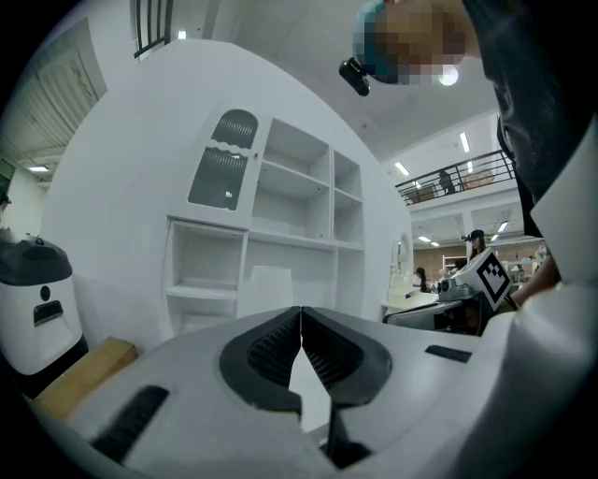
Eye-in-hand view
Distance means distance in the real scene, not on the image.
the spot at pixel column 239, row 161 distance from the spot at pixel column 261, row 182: 9.4 inches
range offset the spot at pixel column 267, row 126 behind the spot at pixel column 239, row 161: 3.2 inches
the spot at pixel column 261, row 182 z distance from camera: 29.2 inches
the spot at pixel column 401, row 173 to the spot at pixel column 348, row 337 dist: 252.7 inches
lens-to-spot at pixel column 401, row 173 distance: 175.8 inches
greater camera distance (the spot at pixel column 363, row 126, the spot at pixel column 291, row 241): The spot at pixel column 363, row 126
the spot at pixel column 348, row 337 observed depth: 2.3 inches
